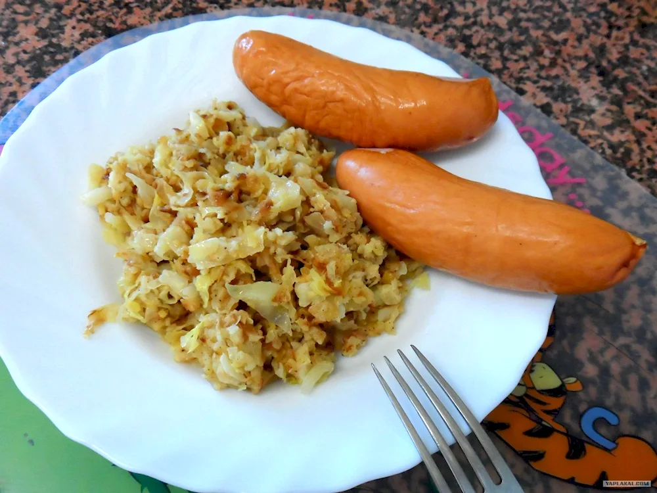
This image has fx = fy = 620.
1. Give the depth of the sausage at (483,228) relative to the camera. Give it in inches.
9.4 in from the camera.
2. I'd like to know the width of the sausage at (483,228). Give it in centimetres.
Close to 3.6 cm.
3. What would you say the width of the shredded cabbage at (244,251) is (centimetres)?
It's about 10.4 cm across.
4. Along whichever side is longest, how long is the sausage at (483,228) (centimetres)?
My estimate is 11.9 cm.
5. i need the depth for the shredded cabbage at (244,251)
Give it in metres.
Estimated at 0.241 m.
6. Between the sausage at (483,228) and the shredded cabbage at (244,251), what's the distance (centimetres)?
Close to 9.2 cm.
